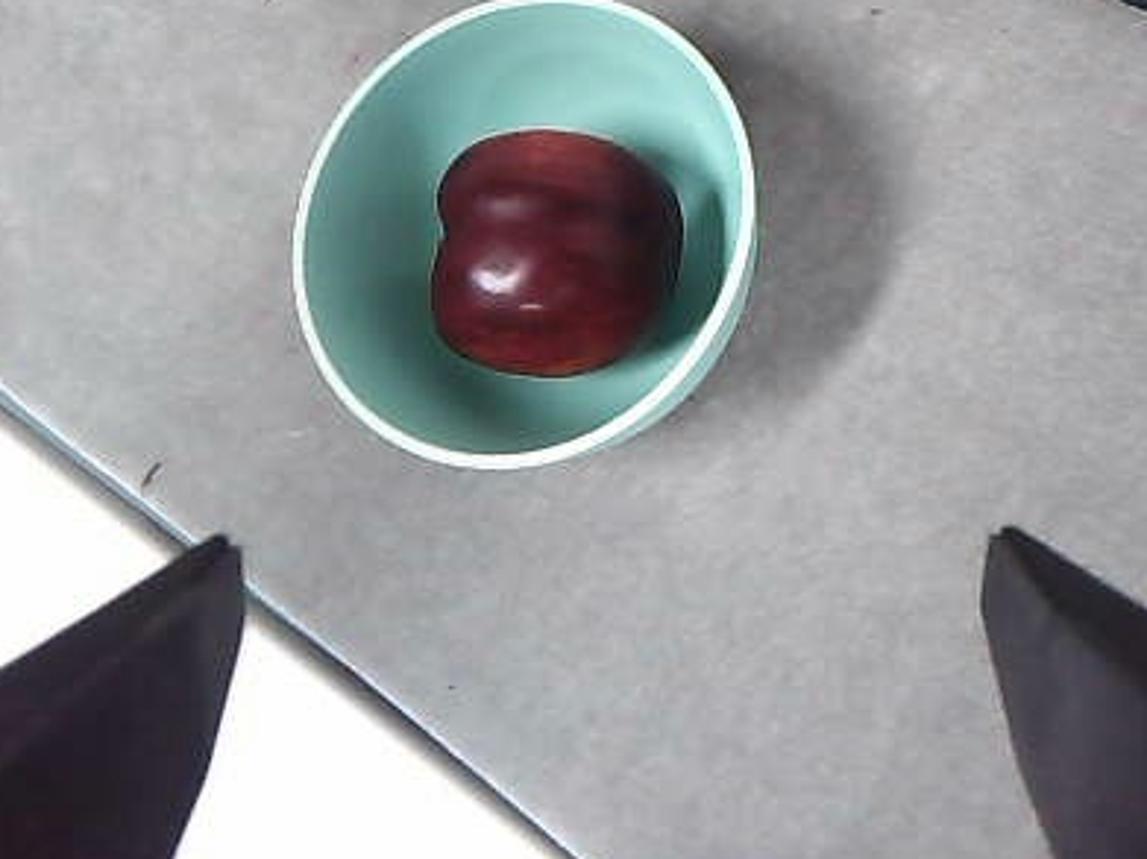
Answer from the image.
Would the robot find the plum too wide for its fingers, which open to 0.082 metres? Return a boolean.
false
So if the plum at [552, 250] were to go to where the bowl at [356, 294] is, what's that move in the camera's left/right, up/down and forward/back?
0.053 metres to the left, 0.011 metres down, 0.035 metres forward
